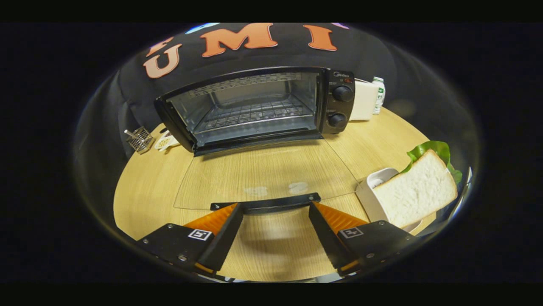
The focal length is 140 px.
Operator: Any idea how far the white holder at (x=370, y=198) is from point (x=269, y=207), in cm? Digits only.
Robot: 14.0
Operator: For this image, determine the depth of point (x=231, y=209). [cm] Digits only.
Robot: 13.6
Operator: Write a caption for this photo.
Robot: A robot gripper faces a black toaster oven with its door down on a wooden table, with bread off to one side.
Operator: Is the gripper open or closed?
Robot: The gripper is open, with its two fingers spread apart.
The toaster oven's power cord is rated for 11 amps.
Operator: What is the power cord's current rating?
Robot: The power cord is rated for 11 amps.
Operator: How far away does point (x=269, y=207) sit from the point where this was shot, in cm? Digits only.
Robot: 16.7
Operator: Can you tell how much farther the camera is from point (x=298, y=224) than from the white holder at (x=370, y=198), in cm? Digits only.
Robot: 2.6
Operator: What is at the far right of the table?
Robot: It is a slice of white bread with a green leaf behind it, resting on a pale container.
